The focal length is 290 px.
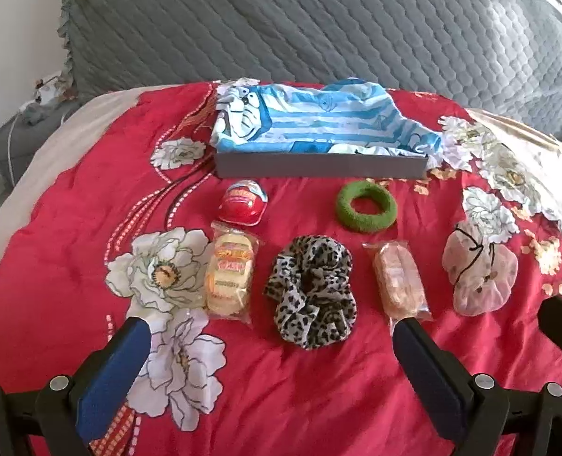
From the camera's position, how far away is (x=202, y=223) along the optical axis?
1.055ft

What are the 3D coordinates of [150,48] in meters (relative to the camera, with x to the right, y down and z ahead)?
(-0.345, -0.485, 0.614)

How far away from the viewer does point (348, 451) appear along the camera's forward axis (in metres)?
0.158

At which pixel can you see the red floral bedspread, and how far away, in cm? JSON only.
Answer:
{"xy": [302, 421], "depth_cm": 17.9}

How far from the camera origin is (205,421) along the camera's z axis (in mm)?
176

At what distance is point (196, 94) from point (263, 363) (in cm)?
55.2

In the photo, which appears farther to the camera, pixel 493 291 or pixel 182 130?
pixel 182 130

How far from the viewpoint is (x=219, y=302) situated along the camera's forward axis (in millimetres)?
235

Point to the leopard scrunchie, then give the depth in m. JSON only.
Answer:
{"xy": [310, 292], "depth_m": 0.248}

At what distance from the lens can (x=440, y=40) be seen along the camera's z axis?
2.048 feet

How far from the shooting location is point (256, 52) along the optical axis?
2.160ft

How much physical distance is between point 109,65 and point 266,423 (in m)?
0.886

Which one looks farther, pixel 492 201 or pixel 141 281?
pixel 492 201

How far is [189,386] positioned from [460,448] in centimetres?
20.2

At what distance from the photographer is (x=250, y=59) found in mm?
670

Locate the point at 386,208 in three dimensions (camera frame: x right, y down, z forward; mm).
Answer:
(124, -24, 327)

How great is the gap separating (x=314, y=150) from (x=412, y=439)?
0.335m

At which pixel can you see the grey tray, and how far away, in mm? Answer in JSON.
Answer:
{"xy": [321, 165], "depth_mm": 376}

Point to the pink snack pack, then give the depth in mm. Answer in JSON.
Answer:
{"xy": [401, 285], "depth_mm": 240}

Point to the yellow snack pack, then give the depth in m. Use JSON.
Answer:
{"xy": [230, 275], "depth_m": 0.245}

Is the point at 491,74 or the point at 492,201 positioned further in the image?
the point at 491,74

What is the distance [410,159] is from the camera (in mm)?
370
